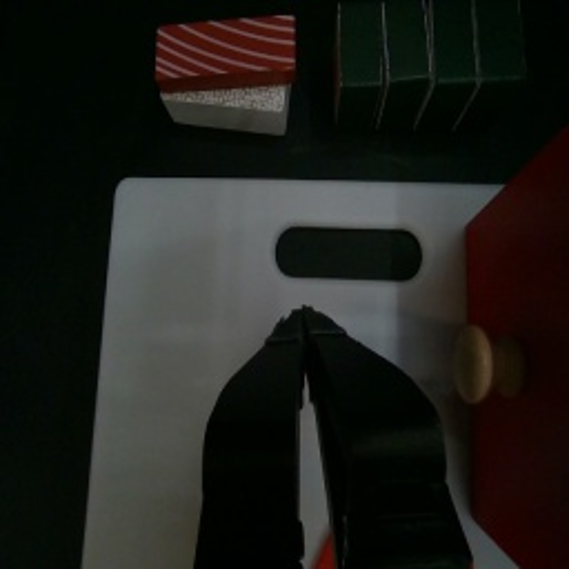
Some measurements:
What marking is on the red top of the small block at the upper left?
It has pale, curved stripes running across it.

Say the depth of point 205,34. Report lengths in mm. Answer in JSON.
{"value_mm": 201}

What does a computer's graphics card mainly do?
It processes and renders the images shown on the screen.

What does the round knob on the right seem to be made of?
Light-coloured wood

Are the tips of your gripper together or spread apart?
The tips of your gripper are together.

